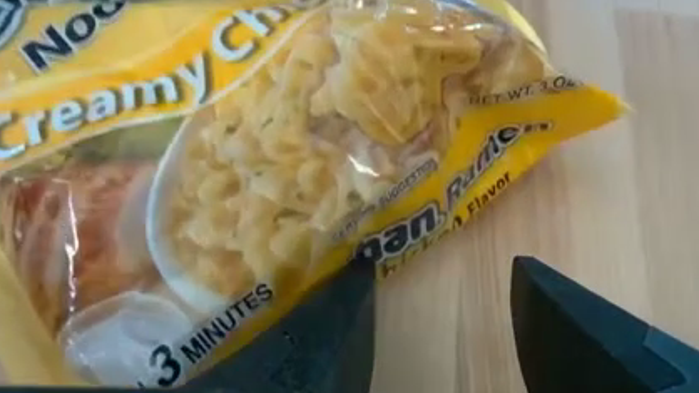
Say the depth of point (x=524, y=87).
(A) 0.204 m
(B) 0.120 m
B
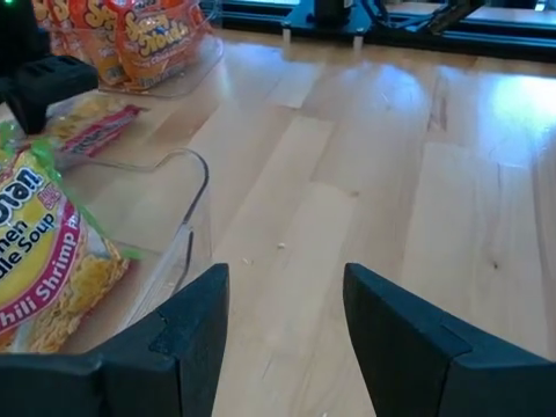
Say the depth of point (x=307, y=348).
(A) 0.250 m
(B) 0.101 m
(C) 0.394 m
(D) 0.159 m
A
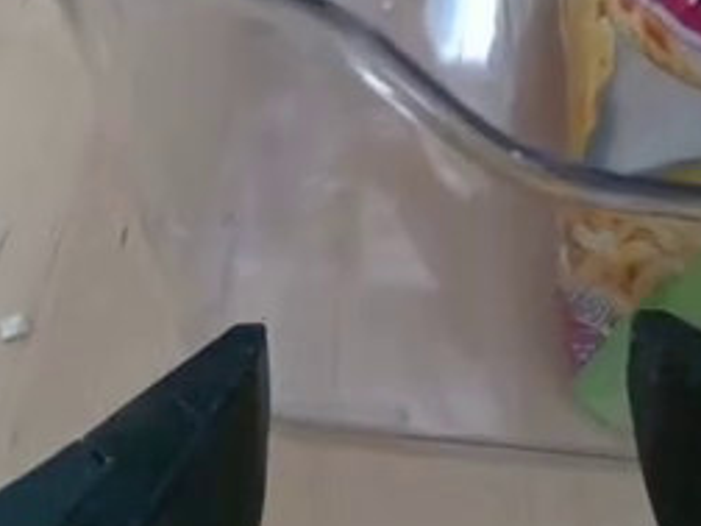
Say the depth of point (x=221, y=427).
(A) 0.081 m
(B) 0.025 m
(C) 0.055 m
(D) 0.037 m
A
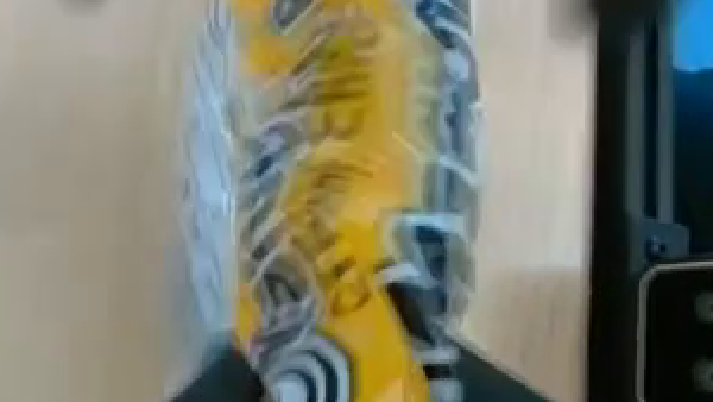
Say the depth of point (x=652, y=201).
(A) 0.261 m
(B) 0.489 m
A
